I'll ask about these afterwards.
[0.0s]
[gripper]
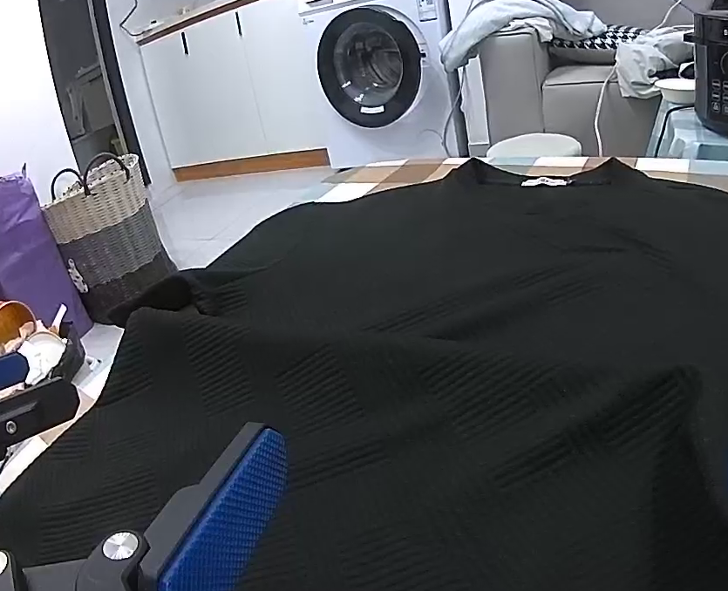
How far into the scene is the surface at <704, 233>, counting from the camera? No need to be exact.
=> ~17 inches
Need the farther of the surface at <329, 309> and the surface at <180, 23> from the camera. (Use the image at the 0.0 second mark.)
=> The surface at <180, 23>
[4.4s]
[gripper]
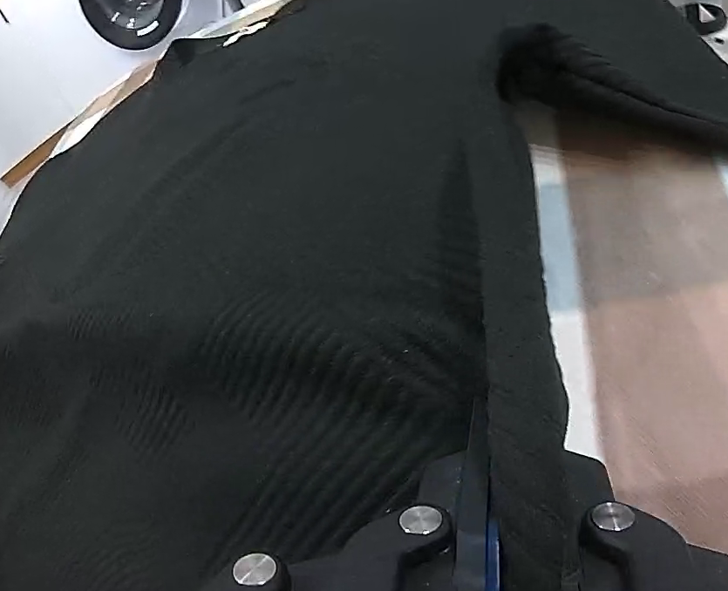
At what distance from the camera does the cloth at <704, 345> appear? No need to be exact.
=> ~6 inches
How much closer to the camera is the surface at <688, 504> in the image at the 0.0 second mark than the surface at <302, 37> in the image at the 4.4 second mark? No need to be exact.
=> 8 inches
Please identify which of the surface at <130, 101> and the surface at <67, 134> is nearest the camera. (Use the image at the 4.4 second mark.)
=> The surface at <130, 101>
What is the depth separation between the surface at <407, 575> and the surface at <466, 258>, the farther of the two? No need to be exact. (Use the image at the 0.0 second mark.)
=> ~10 inches
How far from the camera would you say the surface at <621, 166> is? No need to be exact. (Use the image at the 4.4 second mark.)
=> ~8 inches
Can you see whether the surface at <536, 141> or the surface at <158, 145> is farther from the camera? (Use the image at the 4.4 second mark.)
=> The surface at <158, 145>
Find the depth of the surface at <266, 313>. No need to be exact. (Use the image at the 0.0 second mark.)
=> ~19 inches
